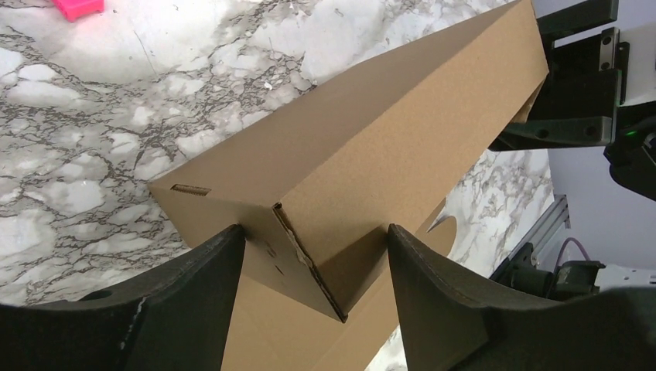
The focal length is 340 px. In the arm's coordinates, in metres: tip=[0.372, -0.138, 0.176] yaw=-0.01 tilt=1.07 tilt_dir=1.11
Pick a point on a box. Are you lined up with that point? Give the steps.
Box: pixel (347, 165)
Spot straight below the gripper: (314, 231)
Gap right in the image ≈ 0.001 m
Gap up in the image ≈ 0.028 m
Image right, in the arm's axes = (cos(yaw), sin(yaw)) = (cos(-0.01), sin(-0.01)) = (1.000, -0.010)
Image up, in the arm's axes = (-sin(yaw), cos(yaw)) = (0.010, 1.000)
Move = gap right × image right + gap up × image up = 0.001 × (1.000, -0.010) + 0.028 × (0.010, 1.000) = (0.001, 0.028) m
Target = tip + move = (0.372, -0.138) + (0.001, 0.028) = (0.373, -0.110) m
Length of the move = √(0.001² + 0.028²) = 0.028 m
Lined up (within 0.02 m)? 0.028 ≥ 0.02, so no
